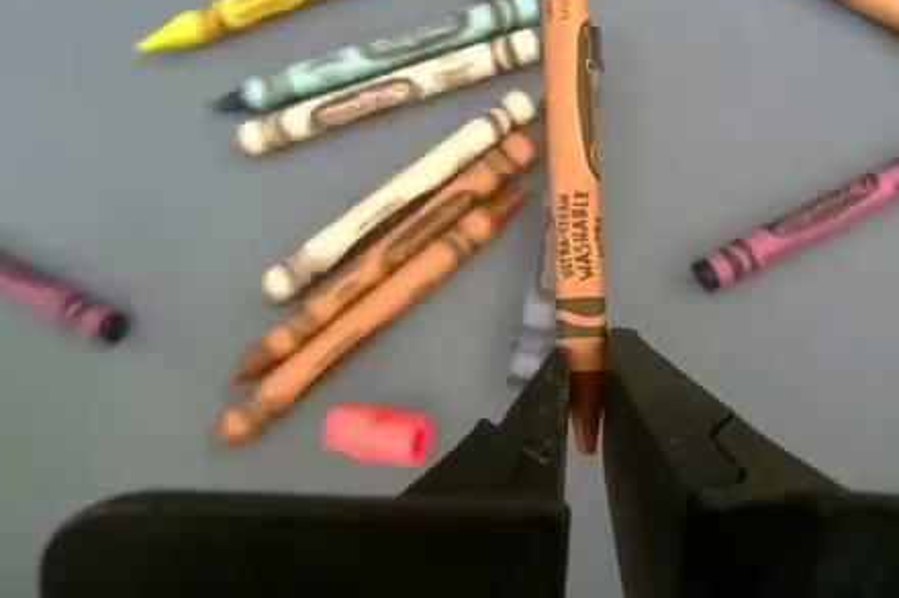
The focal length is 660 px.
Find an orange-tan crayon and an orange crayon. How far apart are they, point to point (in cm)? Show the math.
Orange-tan crayon: at (434, 264), depth: about 15.6 cm
Orange crayon: at (511, 156), depth: about 16.1 cm
Gap in the image plane: about 3.2 cm
Depth gap = 16.1 - 15.6 = 0.5 cm
Straight-line distance = sqrt(gap in the image plane^2 + depth gap^2) = sqrt(3.2^2 + 0.5^2) = 3.2 cm
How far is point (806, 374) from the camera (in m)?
0.152
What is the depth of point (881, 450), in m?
0.148
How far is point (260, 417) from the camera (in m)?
0.153
